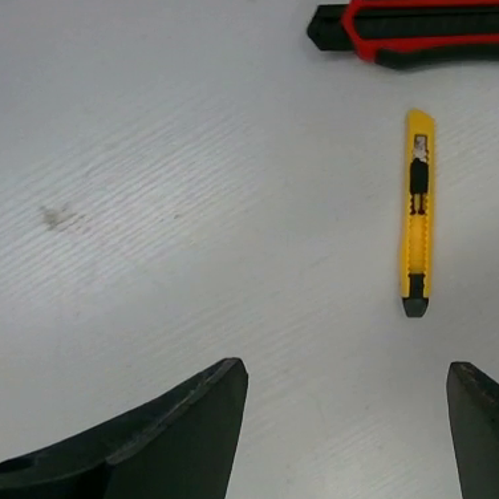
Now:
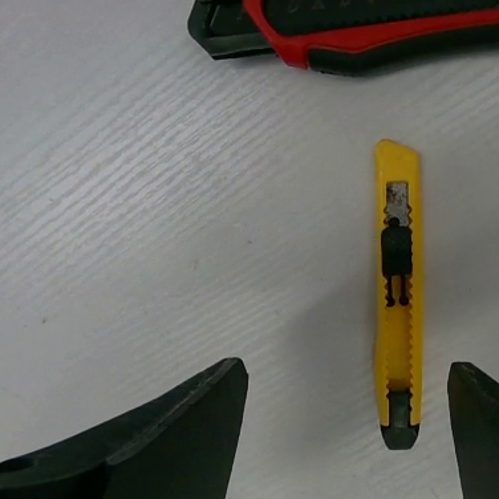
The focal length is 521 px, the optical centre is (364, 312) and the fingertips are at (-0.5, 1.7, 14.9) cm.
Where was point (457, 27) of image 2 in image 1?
[460, 43]
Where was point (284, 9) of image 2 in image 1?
[364, 25]
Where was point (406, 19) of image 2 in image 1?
[432, 36]
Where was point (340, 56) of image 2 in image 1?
[393, 55]
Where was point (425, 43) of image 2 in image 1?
[442, 51]
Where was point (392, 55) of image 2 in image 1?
[423, 57]
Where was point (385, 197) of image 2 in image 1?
[413, 143]
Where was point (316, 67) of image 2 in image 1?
[378, 61]
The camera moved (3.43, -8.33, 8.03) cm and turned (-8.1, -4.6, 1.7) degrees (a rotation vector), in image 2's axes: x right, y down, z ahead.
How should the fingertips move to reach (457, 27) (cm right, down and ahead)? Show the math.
Match in image 1: (460, 43)
Lens distortion: small
With the camera's turn undone = (460, 43) rotated by (8.1, 4.6, -1.7) degrees = (505, -69)
Shift in y = -69 - 27 = -96 px
Pixels from centre = -69 - 312 = -381 px
Depth = (focal length * move down - pixels from centre * move ahead) / shift = (521 * (-8.33) - (-381) * 8.03) / (-96) = (-4339.93 - (-3059.43)) / (-96) = -1280.5 / (-96) = 13.3 cm
Right of the camera = (x - centre x) * depth / focal length = (457 - 364) * 13.3 / 521 = 2.4 cm
Down from the camera = (y - centre y) * depth / focal length = (27 - 312) * 13.3 / 521 = -7.3 cm
From the fingertips = (right, down, depth) - fingertips = (2.4, -7.3, 13.3) - (-0.5, 1.7, 14.9) = (2.9, -9.0, -1.6) cm
Is that point where the fingertips would close? no
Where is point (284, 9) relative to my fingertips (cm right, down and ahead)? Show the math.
Match in image 1: (364, 25)
Lens distortion: small
With the camera's turn undone = (364, 25) rotated by (8.1, 4.6, -1.7) degrees = (397, -81)
Shift in x = 397 - 284 = 113 px
Pixels from centre = 397 - 364 = 33 px
Depth = (focal length * move right - pixels from centre * move ahead) / shift = (521 * 3.43 - 33 * 8.03) / 113 = (1787.03 - 264.99) / 113 = 1522.04 / 113 = 13.5 cm
Right of the camera = (x - centre x) * depth / focal length = (284 - 364) * 13.5 / 521 = -2.1 cm
Down from the camera = (y - centre y) * depth / focal length = (9 - 312) * 13.5 / 521 = -7.9 cm
From the fingertips = (right, down, depth) - fingertips = (-2.1, -7.9, 13.5) - (-0.5, 1.7, 14.9) = (-1.6, -9.6, -1.4) cm
Is that point where the fingertips would close? no
